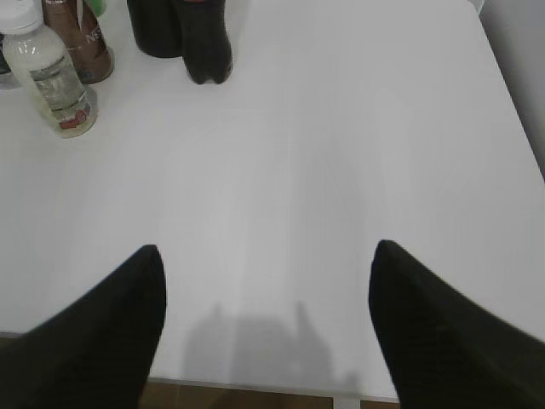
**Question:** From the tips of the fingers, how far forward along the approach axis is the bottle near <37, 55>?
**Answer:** 29.3 centimetres or so.

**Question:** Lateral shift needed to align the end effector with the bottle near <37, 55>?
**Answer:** Maybe 20.0 centimetres left.

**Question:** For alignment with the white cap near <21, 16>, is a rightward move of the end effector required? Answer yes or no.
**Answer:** No

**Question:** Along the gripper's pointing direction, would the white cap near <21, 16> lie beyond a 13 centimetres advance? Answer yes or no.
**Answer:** Yes

